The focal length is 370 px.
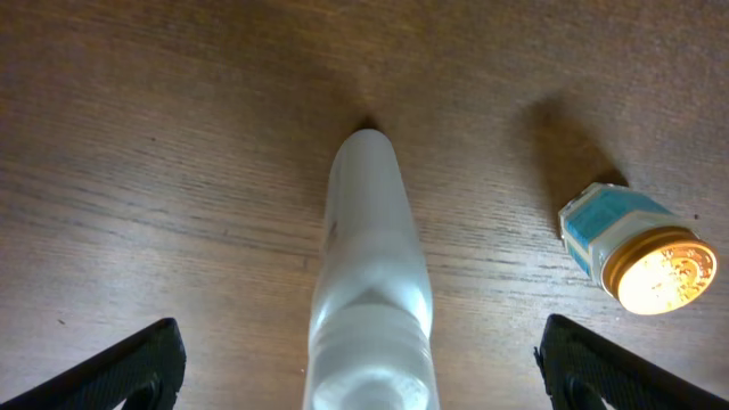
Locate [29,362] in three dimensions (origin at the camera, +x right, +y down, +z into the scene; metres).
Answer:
(-0.216, 0.101, 0.236)

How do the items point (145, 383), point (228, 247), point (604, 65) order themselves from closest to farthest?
point (145, 383) < point (604, 65) < point (228, 247)

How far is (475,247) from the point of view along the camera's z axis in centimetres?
20.2

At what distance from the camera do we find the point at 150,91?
0.16m

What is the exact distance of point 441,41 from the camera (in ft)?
0.50

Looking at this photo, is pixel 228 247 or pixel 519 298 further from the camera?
pixel 519 298

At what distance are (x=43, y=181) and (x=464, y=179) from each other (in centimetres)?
20.4

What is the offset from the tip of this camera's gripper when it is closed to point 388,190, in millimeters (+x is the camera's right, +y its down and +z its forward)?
(9, -39, 28)

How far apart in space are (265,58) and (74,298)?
0.593ft

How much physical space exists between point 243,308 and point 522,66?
0.635 feet

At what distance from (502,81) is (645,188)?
0.10 meters

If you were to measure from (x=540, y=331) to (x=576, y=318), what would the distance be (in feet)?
0.08

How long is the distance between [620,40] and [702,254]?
0.09 meters

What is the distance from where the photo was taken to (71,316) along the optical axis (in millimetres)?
218

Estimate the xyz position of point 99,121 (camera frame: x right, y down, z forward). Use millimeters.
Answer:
(-119, -38, 164)

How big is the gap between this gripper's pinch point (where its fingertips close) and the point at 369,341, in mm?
17

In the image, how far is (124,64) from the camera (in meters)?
0.15

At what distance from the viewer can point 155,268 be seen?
7.98 inches

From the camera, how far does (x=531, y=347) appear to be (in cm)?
24.1

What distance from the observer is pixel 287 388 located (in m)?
0.25

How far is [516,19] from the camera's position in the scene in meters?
0.15

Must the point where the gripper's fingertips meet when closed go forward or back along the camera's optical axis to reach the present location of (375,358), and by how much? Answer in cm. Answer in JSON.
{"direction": "back", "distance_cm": 1.9}

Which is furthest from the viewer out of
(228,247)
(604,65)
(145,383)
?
(228,247)

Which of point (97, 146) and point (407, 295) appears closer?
point (407, 295)

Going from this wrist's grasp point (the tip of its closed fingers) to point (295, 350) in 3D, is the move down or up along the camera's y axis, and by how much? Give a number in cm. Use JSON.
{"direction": "down", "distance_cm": 5.9}

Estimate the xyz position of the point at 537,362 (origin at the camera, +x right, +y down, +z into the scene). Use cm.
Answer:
(11.6, 10.6, 24.8)

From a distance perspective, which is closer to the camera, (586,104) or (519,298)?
(586,104)
